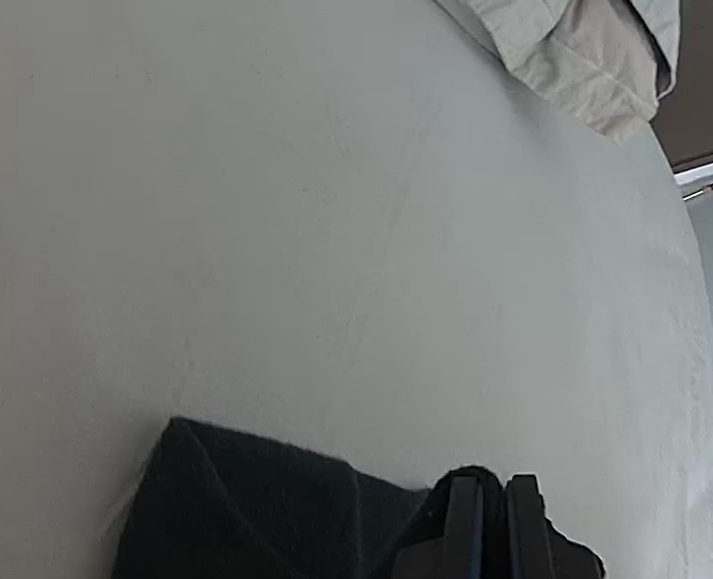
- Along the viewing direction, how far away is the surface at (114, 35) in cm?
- 20.2 centimetres
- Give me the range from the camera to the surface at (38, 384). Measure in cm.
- 15.2 centimetres
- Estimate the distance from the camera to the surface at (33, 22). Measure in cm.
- 17.4 centimetres
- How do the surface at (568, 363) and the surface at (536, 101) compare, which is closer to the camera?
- the surface at (568, 363)
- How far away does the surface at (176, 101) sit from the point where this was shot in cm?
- 22.2 centimetres
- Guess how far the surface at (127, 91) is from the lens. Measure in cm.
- 20.3 centimetres
